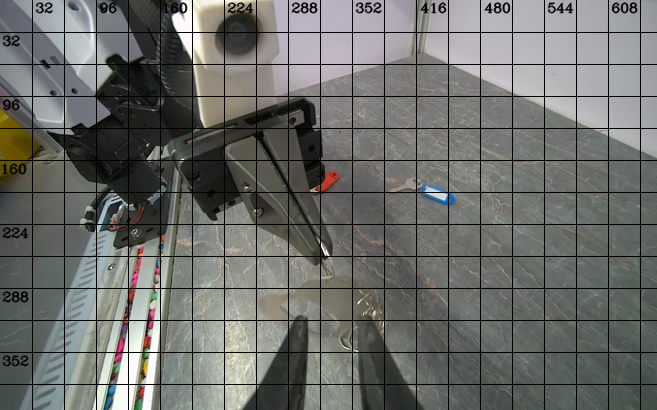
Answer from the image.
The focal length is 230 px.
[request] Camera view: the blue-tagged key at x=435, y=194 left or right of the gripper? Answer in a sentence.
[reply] For the blue-tagged key at x=435, y=194, it's right.
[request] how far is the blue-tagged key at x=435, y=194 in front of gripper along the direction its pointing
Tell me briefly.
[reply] Around 0.240 m forward.
